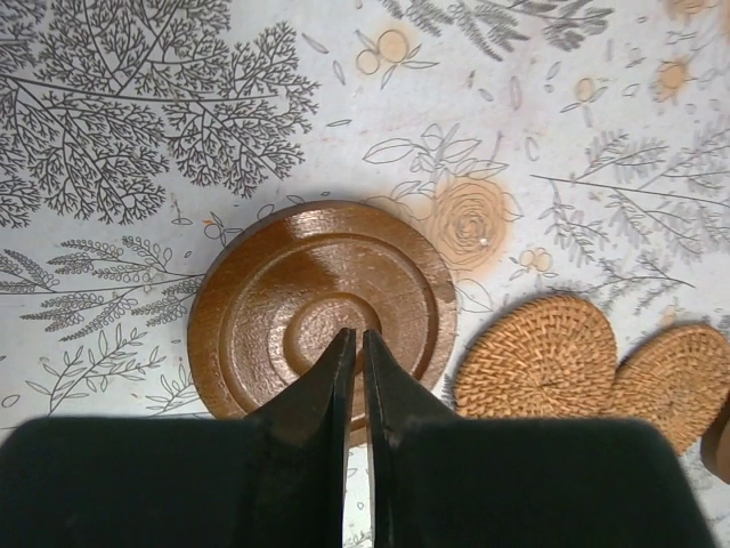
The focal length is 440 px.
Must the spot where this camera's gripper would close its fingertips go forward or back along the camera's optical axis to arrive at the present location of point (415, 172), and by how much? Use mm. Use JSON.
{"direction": "forward", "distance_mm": 27}

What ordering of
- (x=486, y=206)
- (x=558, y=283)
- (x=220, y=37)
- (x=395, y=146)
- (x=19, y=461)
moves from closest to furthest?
(x=19, y=461)
(x=220, y=37)
(x=395, y=146)
(x=486, y=206)
(x=558, y=283)

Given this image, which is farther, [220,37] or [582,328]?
[582,328]

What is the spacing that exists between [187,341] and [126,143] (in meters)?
0.070

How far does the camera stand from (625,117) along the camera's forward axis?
19.9 centimetres

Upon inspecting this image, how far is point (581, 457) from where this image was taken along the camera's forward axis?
1.26 inches

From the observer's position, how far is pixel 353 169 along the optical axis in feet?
0.551

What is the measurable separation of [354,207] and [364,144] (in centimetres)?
2.5

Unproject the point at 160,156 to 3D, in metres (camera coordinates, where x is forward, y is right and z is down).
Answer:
(0.146, -0.069, -0.041)

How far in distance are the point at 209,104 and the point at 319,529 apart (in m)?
0.132

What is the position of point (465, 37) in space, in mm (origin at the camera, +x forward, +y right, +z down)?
(165, 37, -91)

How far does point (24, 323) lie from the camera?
0.490 feet

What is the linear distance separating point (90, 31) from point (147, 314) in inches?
3.61

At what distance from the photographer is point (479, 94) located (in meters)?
0.174

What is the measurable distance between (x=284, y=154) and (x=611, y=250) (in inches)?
6.63

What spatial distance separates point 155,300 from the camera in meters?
0.161

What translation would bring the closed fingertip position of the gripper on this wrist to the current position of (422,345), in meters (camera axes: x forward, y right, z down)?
(0.044, 0.027, 0.010)

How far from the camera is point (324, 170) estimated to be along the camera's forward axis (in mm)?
165

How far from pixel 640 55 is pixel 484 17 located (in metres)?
0.080

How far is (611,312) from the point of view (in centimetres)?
23.7

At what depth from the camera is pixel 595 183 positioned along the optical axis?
0.675ft

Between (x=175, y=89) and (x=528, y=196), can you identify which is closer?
(x=175, y=89)

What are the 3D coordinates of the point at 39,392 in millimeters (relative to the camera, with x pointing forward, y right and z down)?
(158, -119, 40)

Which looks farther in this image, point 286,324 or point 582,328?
point 582,328

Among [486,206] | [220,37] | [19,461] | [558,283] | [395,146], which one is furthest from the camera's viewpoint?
[558,283]

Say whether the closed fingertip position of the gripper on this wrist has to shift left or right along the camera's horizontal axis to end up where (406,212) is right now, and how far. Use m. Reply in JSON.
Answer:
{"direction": "right", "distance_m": 0.019}

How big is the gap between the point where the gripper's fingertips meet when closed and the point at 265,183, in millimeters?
64
